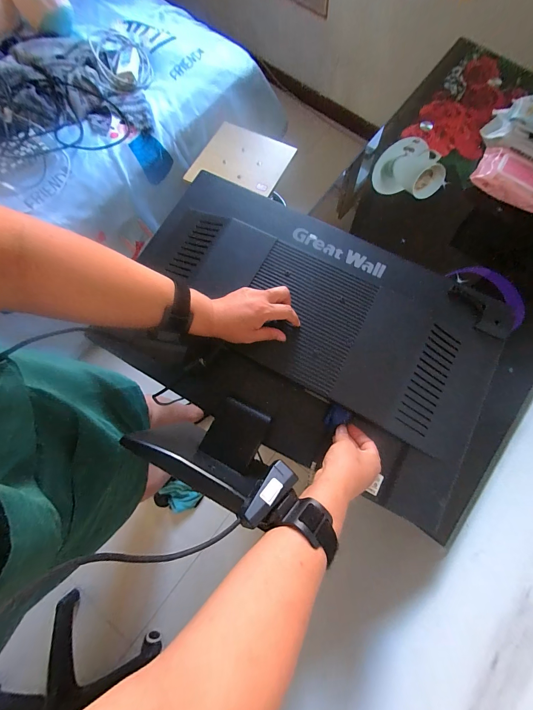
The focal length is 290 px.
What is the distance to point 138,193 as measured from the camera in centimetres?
100.5

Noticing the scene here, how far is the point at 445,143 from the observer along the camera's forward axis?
583 millimetres

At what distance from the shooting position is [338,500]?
32.0 cm

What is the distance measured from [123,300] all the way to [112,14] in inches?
59.21

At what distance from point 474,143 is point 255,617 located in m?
0.876

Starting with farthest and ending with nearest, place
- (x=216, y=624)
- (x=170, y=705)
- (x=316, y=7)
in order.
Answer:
(x=316, y=7) > (x=216, y=624) > (x=170, y=705)

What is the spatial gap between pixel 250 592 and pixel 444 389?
1.248 ft

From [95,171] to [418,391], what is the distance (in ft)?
3.600

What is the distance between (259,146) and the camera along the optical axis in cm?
94.6

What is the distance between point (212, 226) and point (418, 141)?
19.38 inches

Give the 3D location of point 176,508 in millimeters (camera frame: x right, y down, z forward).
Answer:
(-319, 551, 1136)

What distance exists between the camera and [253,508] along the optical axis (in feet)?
1.009

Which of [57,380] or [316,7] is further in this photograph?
[316,7]

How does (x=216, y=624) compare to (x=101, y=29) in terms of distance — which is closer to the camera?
(x=216, y=624)

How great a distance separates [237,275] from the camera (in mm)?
501

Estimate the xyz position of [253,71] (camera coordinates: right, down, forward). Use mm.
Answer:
(-43, -1047, 1010)

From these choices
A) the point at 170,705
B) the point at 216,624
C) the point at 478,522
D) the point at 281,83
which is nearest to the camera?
the point at 170,705

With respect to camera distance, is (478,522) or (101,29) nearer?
(478,522)

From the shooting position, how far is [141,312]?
0.361 m

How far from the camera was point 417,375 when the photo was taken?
0.429m

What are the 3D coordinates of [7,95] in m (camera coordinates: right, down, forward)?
(-0.741, -0.758, 0.866)

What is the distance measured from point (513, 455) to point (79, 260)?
0.666m

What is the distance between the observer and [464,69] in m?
0.590
